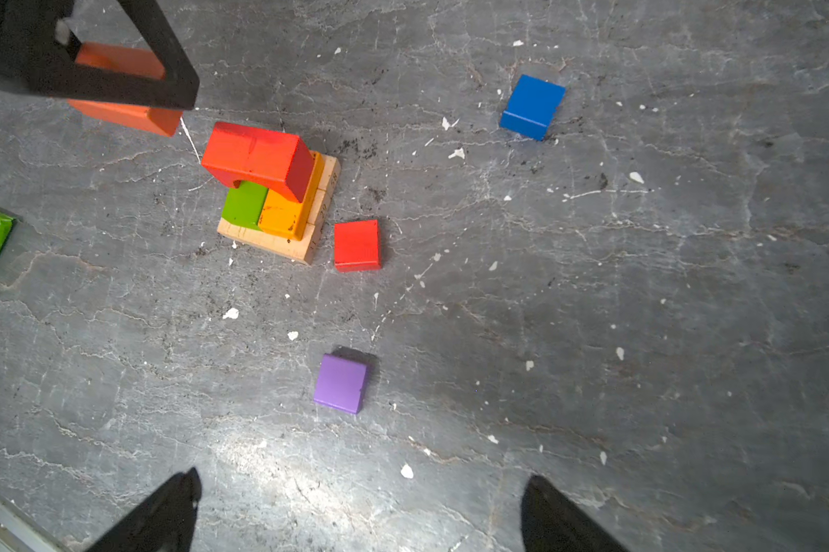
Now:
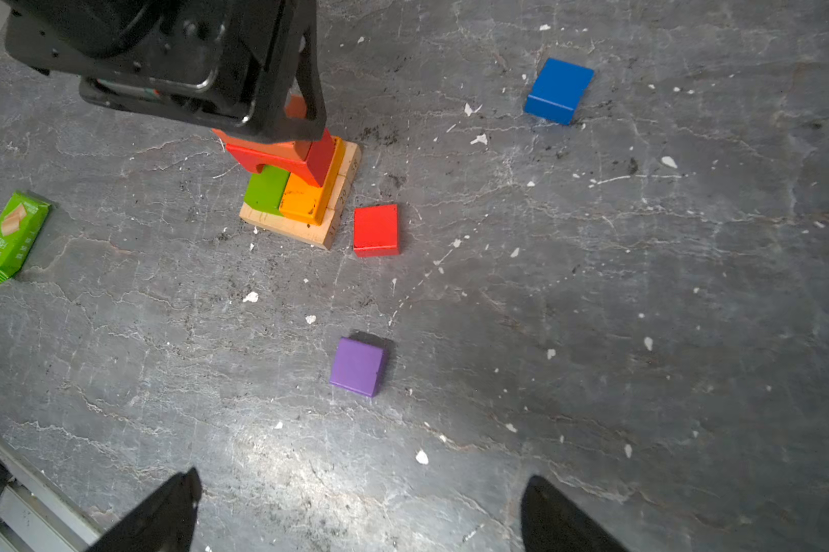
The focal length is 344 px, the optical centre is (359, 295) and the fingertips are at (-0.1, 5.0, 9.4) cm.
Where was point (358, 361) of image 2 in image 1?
[342, 378]
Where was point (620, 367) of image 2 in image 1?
[594, 376]
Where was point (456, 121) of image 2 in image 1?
[434, 135]
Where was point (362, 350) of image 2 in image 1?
[346, 367]
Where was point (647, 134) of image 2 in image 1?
[616, 150]
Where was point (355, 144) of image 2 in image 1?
[334, 158]
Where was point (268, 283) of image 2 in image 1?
[248, 298]
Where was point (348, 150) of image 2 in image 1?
[327, 164]
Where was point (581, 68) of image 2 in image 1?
[553, 85]
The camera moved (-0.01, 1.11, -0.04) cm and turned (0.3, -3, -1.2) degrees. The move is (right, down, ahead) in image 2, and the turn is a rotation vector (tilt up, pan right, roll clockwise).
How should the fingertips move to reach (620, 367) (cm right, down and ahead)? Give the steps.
Match in image 1: (594, 376)
Lens distortion: small
Without the rotation = (594, 376) rotated by (-0.3, 3, 1.2) degrees = (620, 386)
Shift in y = 386 - 367 = 19 px
Pixels from centre = 386 - 295 = 91 px
Depth = (focal length * move down - pixels from centre * move ahead) / shift = (344 * 1.11 - 91 * (-0.04)) / 19 = (381.84 - (-3.64)) / 19 = 385.48 / 19 = 20.3 cm
Right of the camera: about 15.5 cm
Down from the camera: about 4.0 cm
From the fingertips = (right, down, depth) - fingertips = (15.5, 4.0, 20.3) - (-0.1, 5.0, 9.4) = (15.6, -1.0, 10.9) cm
Between the fingers? no
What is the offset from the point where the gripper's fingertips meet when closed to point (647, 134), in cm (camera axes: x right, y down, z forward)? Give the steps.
Match in image 1: (616, 150)
Lens distortion: small
Without the rotation = (616, 150) rotated by (-0.3, 3, 1.2) degrees = (648, 152)
Shift in y = 152 - 134 = 18 px
Pixels from centre = 152 - 295 = -143 px
Depth = (focal length * move down - pixels from centre * move ahead) / shift = (344 * 1.11 - (-143) * (-0.04)) / 18 = (381.84 - 5.72) / 18 = 376.12 / 18 = 20.9 cm
Right of the camera: about 17.6 cm
Down from the camera: about -9.2 cm
From the fingertips = (right, down, depth) - fingertips = (17.6, -9.2, 20.9) - (-0.1, 5.0, 9.4) = (17.7, -14.2, 11.5) cm
Between the fingers? no
